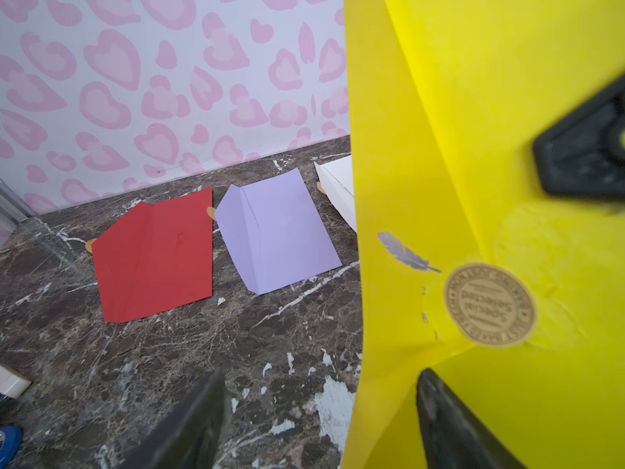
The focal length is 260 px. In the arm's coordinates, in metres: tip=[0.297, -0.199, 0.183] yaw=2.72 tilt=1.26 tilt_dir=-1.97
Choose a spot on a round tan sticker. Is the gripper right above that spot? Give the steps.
Round tan sticker: at (489, 300)
Where the gripper would land: (330, 456)
Offset right in the image ≈ 0.054 m
Offset up in the image ≈ 0.011 m
Image right, in the arm's axes = (cos(yaw), sin(yaw)) = (cos(2.72), sin(2.72)) = (-0.912, 0.409)
Image up, in the arm's axes = (-sin(yaw), cos(yaw)) = (-0.409, -0.912)
Move = offset right × image right + offset up × image up = 0.054 × (-0.912, 0.409) + 0.011 × (-0.409, -0.912) = (-0.054, 0.012) m
New position = tip + move = (0.297, -0.199) + (-0.054, 0.012) = (0.243, -0.187) m
Length of the move = √((-0.054)² + 0.012²) = 0.055 m
Lined up (within 0.02 m)? 0.055 ≥ 0.02, so no
